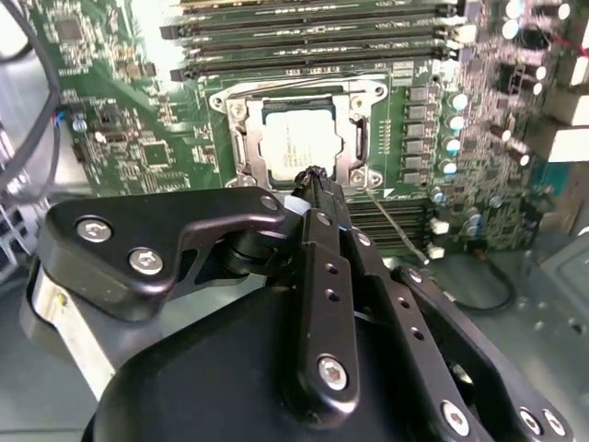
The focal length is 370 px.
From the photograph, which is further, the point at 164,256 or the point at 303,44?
the point at 303,44

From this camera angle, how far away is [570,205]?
22.1 centimetres

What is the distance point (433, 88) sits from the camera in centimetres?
21.0

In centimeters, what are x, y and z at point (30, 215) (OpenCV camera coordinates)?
(-19.9, -0.2, 27.3)

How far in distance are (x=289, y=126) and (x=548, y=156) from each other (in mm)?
147

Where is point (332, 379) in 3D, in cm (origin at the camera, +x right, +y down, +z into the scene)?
(0.7, 2.8, 6.4)

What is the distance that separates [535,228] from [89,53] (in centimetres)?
30.5

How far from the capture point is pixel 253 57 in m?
0.202

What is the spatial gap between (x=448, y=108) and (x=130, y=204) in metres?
0.194

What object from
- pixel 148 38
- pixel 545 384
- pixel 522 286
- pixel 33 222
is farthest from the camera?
pixel 33 222

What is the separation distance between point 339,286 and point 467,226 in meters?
0.196

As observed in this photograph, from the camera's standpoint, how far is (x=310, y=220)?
0.389 feet

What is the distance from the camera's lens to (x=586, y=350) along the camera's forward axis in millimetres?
178

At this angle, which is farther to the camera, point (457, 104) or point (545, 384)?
point (457, 104)

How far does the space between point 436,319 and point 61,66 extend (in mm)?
234

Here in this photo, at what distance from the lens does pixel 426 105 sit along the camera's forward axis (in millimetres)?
214

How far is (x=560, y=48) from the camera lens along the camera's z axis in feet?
0.649

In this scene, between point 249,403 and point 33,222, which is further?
point 33,222

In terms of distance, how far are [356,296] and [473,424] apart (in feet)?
0.149

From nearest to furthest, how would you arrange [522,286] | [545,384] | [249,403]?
[249,403], [545,384], [522,286]

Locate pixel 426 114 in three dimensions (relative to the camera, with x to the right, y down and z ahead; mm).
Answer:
(80, -62, 217)

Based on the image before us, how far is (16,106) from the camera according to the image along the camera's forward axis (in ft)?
0.763

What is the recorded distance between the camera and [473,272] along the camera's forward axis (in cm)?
25.2
